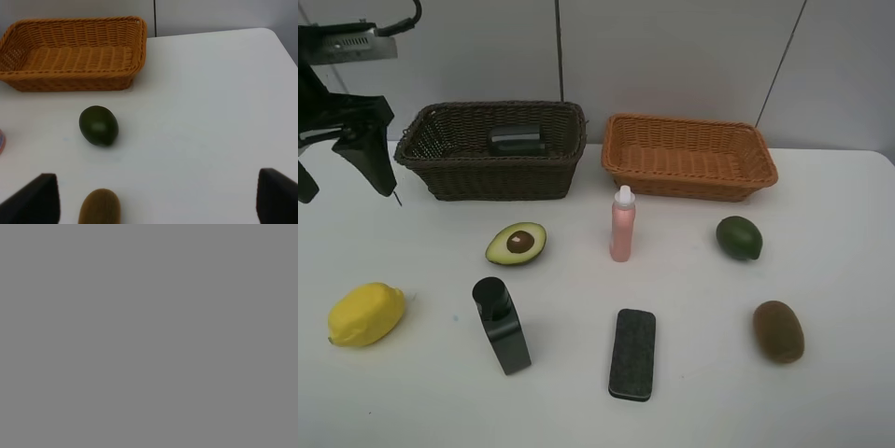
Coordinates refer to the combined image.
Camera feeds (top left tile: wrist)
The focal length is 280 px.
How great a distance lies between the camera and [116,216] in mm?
343

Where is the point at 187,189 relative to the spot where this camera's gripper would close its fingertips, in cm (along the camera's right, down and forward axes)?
(5.2, 7.7, 28.6)

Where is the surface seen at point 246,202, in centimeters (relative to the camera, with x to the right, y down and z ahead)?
(13.4, 12.1, 38.8)

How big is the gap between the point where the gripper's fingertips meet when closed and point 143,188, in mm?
301

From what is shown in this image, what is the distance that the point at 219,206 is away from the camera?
1.268 feet

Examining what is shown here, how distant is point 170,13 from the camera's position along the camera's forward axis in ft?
2.238

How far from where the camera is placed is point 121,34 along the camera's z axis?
651 mm

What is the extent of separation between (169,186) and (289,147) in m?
0.202

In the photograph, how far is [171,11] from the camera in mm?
678

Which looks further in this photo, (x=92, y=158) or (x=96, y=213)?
(x=92, y=158)

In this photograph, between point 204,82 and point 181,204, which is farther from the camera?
point 204,82

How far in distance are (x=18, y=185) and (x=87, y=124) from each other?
13.6cm

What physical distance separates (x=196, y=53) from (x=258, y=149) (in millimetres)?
276

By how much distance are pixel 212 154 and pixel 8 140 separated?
344mm

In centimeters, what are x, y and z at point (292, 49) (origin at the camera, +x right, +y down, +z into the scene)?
(38.6, -17.2, 75.6)

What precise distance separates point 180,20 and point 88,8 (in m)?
0.226

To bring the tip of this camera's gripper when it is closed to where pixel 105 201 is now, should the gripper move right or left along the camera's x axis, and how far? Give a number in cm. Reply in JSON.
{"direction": "left", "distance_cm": 5.8}

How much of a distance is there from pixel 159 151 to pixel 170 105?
0.351 ft

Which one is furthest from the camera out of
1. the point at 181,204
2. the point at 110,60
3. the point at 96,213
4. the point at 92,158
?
the point at 110,60

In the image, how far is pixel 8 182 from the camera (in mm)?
429

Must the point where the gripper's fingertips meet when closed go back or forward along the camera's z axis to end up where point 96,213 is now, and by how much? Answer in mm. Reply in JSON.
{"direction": "forward", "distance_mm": 223}

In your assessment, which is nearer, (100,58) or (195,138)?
(195,138)

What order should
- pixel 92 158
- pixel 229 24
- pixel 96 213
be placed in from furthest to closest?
pixel 229 24 > pixel 92 158 > pixel 96 213

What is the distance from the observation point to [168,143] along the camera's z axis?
18.28 inches

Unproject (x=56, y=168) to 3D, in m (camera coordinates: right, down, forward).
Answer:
(-0.142, 0.084, 0.442)

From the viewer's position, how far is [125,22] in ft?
2.086

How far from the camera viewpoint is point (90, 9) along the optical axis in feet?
2.213
